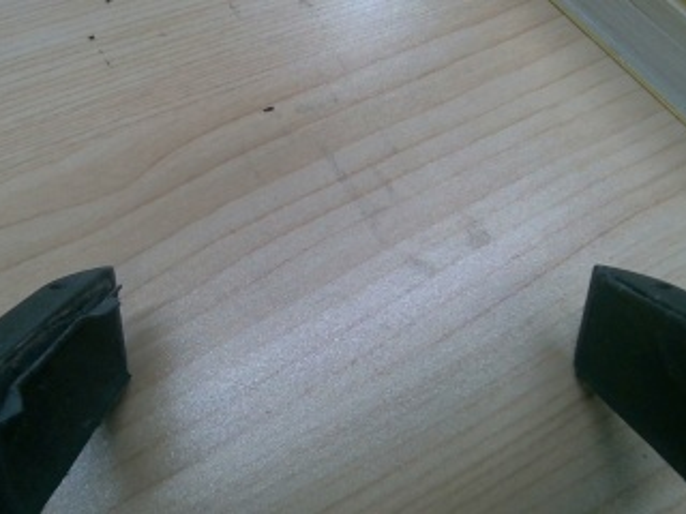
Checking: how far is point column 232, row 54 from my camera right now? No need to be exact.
Roughly 14 cm from the viewpoint.

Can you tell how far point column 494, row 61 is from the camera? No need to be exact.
Somewhere near 14 cm.

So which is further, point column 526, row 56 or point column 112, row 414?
The farther one is point column 526, row 56.

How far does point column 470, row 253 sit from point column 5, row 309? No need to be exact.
The distance is about 11 cm.

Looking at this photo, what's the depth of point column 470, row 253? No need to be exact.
11 cm.

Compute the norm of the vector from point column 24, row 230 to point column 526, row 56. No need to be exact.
About 15 cm.

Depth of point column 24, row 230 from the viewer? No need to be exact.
About 11 cm from the camera.

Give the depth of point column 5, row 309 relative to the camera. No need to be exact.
Estimated at 10 cm.

